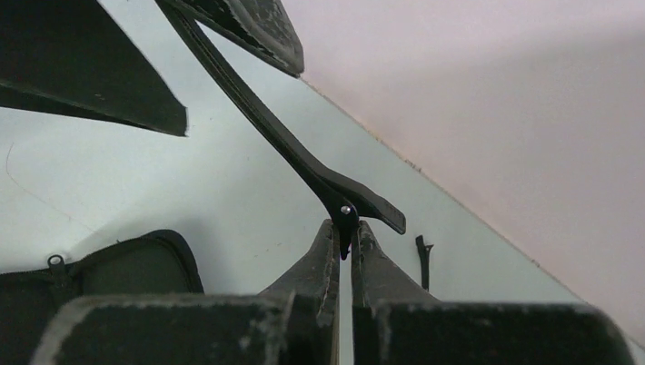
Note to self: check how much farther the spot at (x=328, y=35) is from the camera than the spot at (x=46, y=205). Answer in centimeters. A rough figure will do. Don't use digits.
Twenty-six centimetres.
